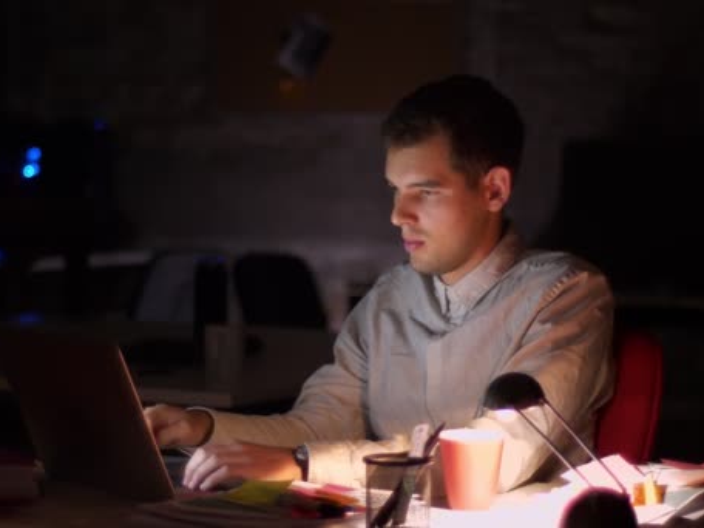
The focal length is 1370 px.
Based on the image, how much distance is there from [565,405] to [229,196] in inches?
187

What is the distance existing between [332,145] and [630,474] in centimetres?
482

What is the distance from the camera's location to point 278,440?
8.13 feet

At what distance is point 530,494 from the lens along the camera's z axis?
2.14m

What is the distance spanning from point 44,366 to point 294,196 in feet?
15.6

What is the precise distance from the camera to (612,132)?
20.9 ft

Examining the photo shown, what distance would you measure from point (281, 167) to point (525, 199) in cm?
123

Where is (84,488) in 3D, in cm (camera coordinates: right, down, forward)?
(-42, 35, 216)

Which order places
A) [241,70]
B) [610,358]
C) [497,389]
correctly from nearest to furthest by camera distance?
[497,389] < [610,358] < [241,70]

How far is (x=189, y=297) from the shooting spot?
193 inches

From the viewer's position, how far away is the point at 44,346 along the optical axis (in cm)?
206

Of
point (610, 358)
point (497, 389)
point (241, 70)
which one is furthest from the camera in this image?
point (241, 70)

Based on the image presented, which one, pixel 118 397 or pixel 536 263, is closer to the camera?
pixel 118 397

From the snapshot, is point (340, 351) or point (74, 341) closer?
point (74, 341)

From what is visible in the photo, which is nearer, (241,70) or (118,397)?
(118,397)

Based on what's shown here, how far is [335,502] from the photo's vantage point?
1.94m

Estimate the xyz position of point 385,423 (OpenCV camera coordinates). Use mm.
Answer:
(64, 308, 2641)

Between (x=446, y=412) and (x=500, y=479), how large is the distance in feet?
1.47

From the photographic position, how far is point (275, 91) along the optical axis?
674 centimetres

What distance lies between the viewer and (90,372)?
1.98 metres

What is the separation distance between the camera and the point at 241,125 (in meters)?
6.84

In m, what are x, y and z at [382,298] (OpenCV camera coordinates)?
(0.06, 0.07, 2.74)

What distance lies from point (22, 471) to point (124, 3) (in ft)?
17.2
